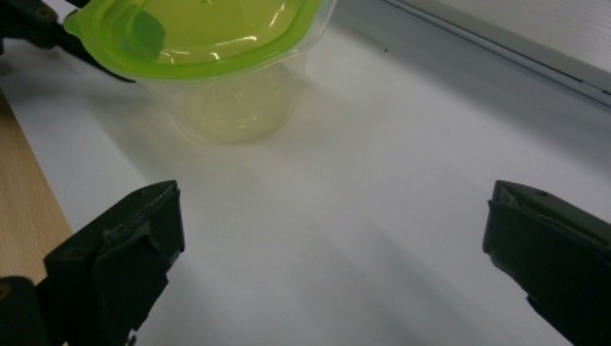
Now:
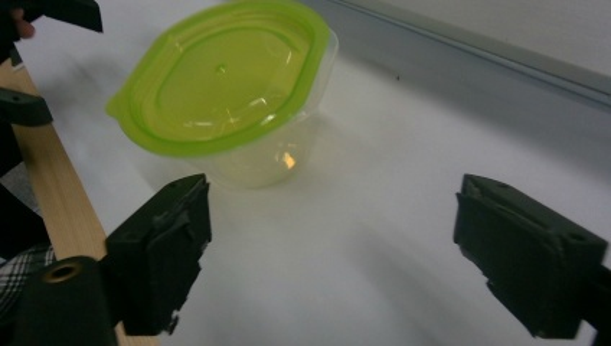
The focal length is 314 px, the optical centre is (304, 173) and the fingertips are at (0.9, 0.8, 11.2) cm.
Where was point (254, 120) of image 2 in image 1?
[240, 52]
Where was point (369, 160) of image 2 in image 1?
[355, 125]
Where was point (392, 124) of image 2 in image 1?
[380, 92]
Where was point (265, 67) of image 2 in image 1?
[258, 6]
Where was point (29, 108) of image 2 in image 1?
out of view
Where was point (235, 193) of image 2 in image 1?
[205, 147]
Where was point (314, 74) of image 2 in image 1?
[313, 12]
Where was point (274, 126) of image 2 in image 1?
[262, 58]
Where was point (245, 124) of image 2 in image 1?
[229, 55]
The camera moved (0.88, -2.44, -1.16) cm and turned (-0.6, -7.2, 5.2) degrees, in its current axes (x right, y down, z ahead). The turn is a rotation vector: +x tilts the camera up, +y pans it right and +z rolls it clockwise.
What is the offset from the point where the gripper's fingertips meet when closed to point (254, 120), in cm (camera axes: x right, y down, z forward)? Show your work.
In image 1: (240, 52)
Lens distortion: small
With the camera's turn undone = (240, 52) rotated by (0.6, 7.2, -5.2) degrees = (269, 55)
Disparity in y = 55 − 120 = -65 px
Pixels from centre = 55 − 173 = -118 px
Depth = (focal length × move down − pixels from centre × move ahead) / disparity = (314 × (-2.44) − (-118) × (-1.16)) / (-65) = (-766.16 − 136.88) / (-65) = -903.04 / (-65) = 13.9 cm
Right of the camera = (x − centre x) × depth / focal length = (254 − 304) × 13.9 / 314 = -2.2 cm
Down from the camera = (y − centre y) × depth / focal length = (120 − 173) × 13.9 / 314 = -2.3 cm
From the fingertips = (right, down, depth) − fingertips = (-2.2, -2.3, 13.9) − (0.9, 0.8, 11.2) = (-3.1, -3.1, 2.7) cm
Between the fingers? no
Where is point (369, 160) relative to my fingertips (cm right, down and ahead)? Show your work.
In image 1: (355, 125)
Lens distortion: small
With the camera's turn undone = (355, 125) rotated by (0.6, 7.2, -5.2) degrees = (392, 114)
Disparity in y = 114 − 160 = -46 px
Pixels from centre = 114 − 173 = -59 px
Depth = (focal length × move down − pixels from centre × move ahead) / disparity = (314 × (-2.44) − (-59) × (-1.16)) / (-46) = (-766.16 − 68.44) / (-46) = -834.6 / (-46) = 18.1 cm
Right of the camera = (x − centre x) × depth / focal length = (369 − 304) × 18.1 / 314 = 3.7 cm
Down from the camera = (y − centre y) × depth / focal length = (160 − 173) × 18.1 / 314 = -0.7 cm
From the fingertips = (right, down, depth) − fingertips = (3.7, -0.7, 18.1) − (0.9, 0.8, 11.2) = (2.8, -1.5, 6.9) cm
Between the fingers? no
